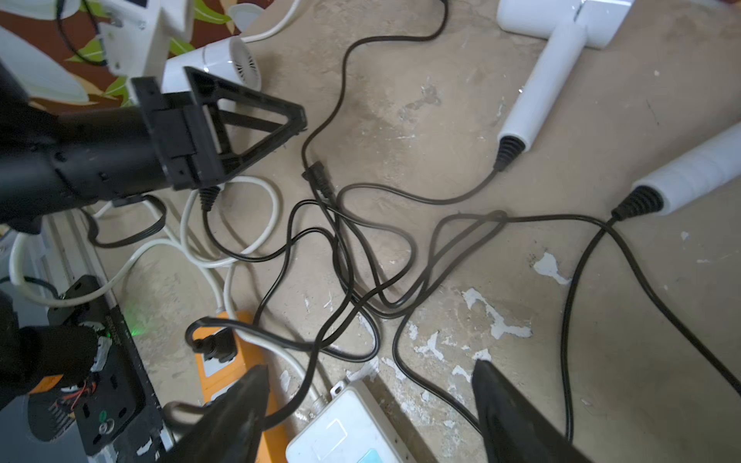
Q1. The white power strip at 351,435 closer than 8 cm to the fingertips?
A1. no

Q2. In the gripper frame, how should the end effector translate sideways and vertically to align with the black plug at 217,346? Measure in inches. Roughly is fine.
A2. Move 6 in to the left and 4 in down.

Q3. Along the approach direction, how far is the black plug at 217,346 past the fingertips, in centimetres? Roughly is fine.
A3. Approximately 11 cm.

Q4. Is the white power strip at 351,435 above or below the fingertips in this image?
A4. The white power strip at 351,435 appears below the fingertips in the image.

